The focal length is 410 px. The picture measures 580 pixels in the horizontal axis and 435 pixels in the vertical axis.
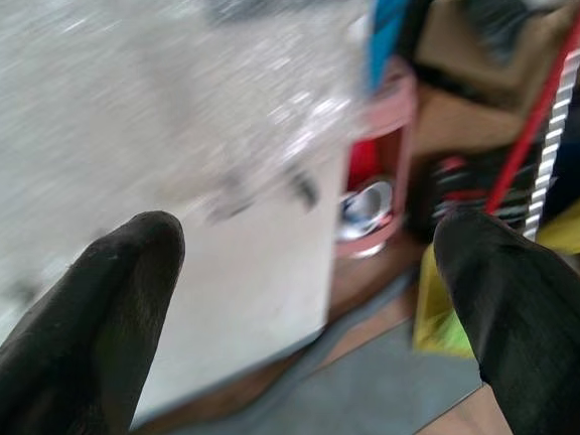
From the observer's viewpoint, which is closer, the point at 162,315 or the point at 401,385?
the point at 162,315

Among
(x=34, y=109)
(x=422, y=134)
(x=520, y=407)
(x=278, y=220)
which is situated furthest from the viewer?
(x=422, y=134)

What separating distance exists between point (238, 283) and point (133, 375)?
19.13 inches

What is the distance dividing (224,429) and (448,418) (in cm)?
44.1

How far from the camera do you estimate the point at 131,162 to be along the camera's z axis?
0.338 metres

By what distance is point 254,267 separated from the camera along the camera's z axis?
0.547 meters

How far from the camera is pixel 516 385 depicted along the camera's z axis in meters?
0.074

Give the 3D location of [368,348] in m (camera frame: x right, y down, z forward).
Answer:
(0.165, 0.278, 0.873)

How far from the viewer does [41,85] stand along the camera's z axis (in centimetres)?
27.0

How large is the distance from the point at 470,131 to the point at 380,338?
50.0 centimetres

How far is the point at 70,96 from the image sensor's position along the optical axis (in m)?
0.283

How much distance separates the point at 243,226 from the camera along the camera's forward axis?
46.6 centimetres

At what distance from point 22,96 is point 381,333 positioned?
797mm

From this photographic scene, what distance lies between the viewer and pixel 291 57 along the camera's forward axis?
346 millimetres

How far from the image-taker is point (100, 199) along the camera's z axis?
34.7 centimetres

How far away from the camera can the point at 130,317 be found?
70 millimetres

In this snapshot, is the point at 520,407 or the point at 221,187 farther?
the point at 221,187

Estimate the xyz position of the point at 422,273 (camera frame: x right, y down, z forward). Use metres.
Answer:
(0.290, 0.122, 0.901)

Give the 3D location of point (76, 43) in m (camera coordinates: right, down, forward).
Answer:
(-0.140, -0.114, 0.264)

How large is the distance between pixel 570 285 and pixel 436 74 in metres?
0.917

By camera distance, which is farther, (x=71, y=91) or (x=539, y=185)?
(x=539, y=185)

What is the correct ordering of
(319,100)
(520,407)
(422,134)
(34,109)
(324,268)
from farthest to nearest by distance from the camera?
1. (422,134)
2. (324,268)
3. (319,100)
4. (34,109)
5. (520,407)

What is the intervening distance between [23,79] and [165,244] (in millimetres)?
247
